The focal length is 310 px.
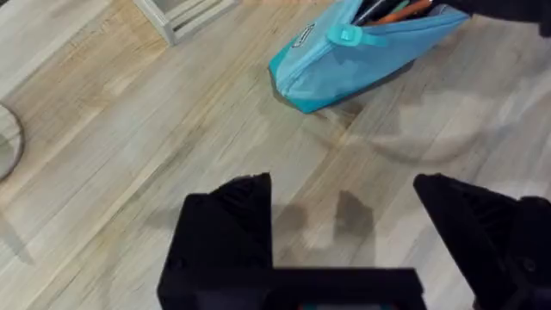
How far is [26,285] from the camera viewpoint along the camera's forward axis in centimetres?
30.9

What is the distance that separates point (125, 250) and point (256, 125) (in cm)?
19.2

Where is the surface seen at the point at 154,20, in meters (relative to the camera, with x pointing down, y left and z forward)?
(-0.154, 0.132, 0.350)

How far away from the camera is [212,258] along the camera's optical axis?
0.099m

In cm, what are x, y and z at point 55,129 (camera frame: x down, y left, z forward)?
(-3.1, 23.8, 34.3)

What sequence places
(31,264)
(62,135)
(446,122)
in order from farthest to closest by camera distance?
(446,122) > (62,135) > (31,264)

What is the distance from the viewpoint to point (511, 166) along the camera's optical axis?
381mm

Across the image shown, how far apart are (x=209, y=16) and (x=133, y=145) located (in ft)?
0.582

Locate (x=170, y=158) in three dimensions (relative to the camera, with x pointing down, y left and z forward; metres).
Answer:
(0.001, 0.114, 0.347)

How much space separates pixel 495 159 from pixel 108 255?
45.4 centimetres

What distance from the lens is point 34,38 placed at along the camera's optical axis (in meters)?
0.362

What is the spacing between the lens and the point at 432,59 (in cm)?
40.2

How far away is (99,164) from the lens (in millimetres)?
339

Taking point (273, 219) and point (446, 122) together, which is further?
point (446, 122)

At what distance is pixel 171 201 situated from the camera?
1.107 feet

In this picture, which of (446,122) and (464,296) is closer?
(464,296)

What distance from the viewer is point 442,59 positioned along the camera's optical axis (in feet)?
1.324

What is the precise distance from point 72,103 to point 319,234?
1.020 feet

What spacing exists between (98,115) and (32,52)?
0.110 metres

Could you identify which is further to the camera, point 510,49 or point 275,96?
point 510,49

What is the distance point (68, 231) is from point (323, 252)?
26.7 cm

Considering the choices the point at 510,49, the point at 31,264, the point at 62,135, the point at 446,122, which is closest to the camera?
the point at 31,264

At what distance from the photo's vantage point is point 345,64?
0.322m
